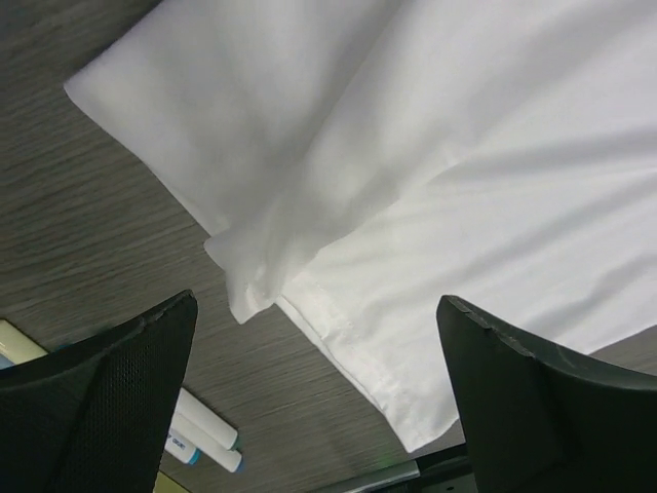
> Quick one: the spot at x=378, y=73 or the spot at x=235, y=207, which is farther out from the camera?
The spot at x=235, y=207
> What distance is there between the spot at x=200, y=379 and the spot at x=264, y=292?
8.1 centimetres
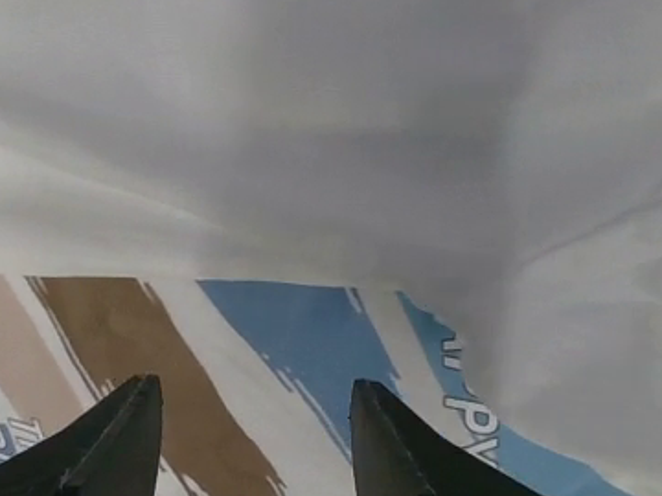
> Quick one: the spot at x=659, y=142 or the spot at x=50, y=397, which is farther out from the camera?
The spot at x=50, y=397
> What distance is there between the spot at x=438, y=157 and the spot at x=627, y=476?
8.8 centimetres
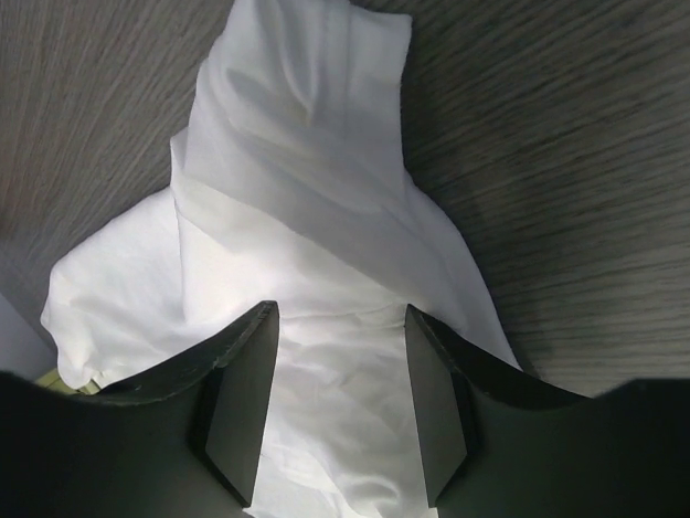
> Quick one: the spot at x=511, y=374 or the spot at x=415, y=487, which is farther out from the camera?
The spot at x=415, y=487
> What distance is there between the spot at x=415, y=487 and the spot at x=32, y=310?
60.6 centimetres
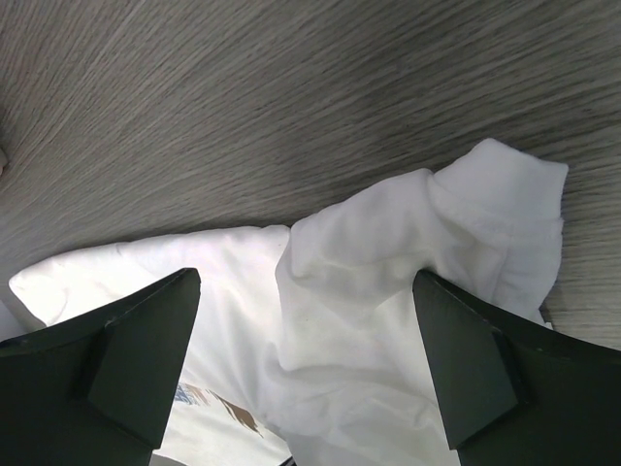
> Quick one: the spot at x=251, y=180 or the spot at x=330, y=31, which is farther out from the camera?
The spot at x=251, y=180
> What distance is there between the spot at x=330, y=31 and the spot at x=547, y=407?
11.8 centimetres
